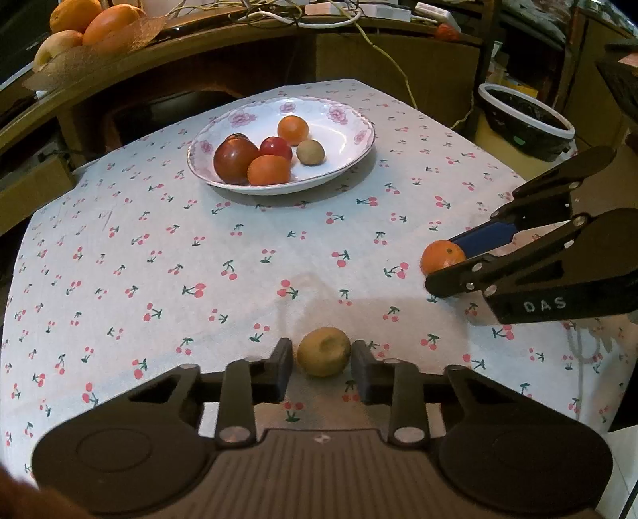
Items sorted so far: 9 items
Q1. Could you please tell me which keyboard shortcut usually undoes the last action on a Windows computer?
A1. Ctrl+Z

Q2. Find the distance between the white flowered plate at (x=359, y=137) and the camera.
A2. roughly 11 inches

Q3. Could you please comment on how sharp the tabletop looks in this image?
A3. Fairly sharp and clear

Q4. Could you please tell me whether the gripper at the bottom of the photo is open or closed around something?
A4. It is partly open, with its jaws on either side of a small round brownish item.

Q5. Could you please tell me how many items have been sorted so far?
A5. 9 items

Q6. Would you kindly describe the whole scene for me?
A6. Two dark grippers reach over a table covered with a white cloth patterned with small red cherries. A floral plate holding several small round fruits or tomatoes sits towards the back, and each gripper is at a small round item. Behind the table are wooden furniture, some cables, larger orange fruits and a bin with a black liner.

